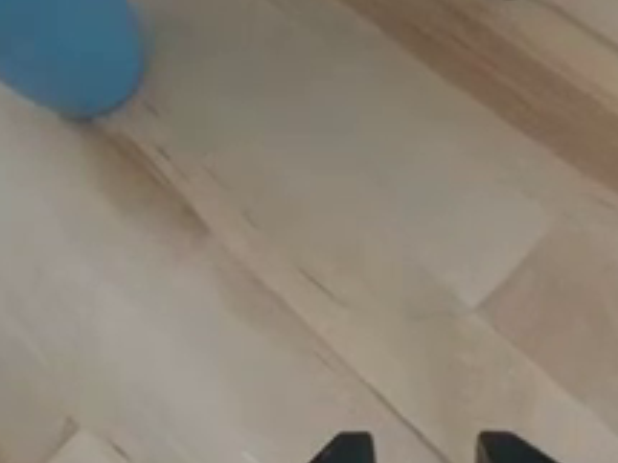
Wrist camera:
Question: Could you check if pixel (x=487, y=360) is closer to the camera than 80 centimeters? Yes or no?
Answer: Yes.

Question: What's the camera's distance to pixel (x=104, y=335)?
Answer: The depth of pixel (x=104, y=335) is 39.1 centimeters.

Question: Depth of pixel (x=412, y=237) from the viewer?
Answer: The range from the camera to pixel (x=412, y=237) is 36.7 centimeters.

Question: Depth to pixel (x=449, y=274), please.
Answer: From the viewpoint of this photo, pixel (x=449, y=274) is 35.7 centimeters away.

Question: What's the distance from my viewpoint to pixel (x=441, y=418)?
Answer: In camera coordinates, pixel (x=441, y=418) has a depth of 33.6 centimeters.

